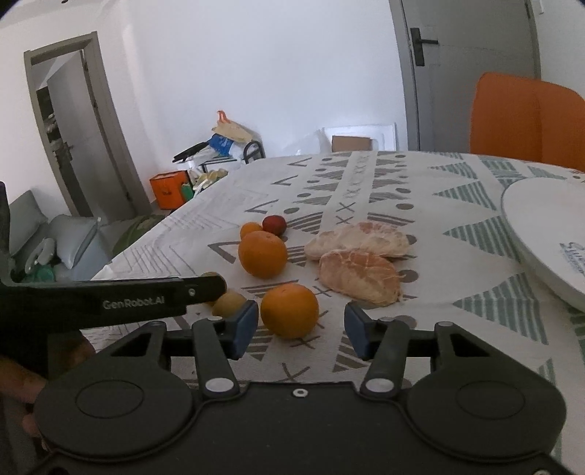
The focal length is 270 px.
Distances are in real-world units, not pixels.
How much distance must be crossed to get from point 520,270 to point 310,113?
1.675 m

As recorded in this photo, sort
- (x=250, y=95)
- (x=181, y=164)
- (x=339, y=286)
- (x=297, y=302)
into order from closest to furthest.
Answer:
(x=297, y=302), (x=339, y=286), (x=250, y=95), (x=181, y=164)

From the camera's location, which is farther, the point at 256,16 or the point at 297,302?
the point at 256,16

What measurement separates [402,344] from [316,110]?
5.709ft

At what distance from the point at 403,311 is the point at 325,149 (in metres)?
1.549

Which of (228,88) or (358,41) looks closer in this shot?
(358,41)

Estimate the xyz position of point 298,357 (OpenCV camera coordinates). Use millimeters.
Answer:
(-2, 74, 163)

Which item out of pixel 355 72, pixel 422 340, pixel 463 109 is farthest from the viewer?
pixel 355 72

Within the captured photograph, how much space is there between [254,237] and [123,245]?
7.748 feet

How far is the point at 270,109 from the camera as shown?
169.1cm

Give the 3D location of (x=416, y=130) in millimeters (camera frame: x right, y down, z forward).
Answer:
(681, -658, 1415)

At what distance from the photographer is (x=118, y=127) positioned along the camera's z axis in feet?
6.597

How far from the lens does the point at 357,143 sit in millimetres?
1569

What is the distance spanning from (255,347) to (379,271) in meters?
0.103

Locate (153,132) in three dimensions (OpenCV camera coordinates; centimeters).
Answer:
(-139.4, -103.3, 216.3)

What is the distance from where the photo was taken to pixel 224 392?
0.054 metres

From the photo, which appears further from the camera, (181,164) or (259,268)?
(181,164)

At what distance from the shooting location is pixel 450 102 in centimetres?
123.0

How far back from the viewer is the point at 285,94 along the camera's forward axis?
1.592 m

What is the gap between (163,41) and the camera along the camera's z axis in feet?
5.182

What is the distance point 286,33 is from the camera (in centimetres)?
133.4

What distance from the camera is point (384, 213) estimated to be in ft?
0.886

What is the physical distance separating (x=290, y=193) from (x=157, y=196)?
2495 mm
